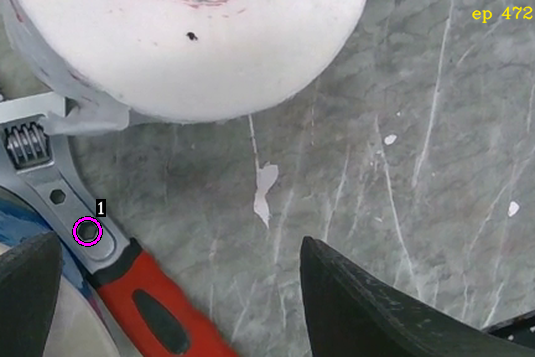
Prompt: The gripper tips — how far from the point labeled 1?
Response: 11.2 cm

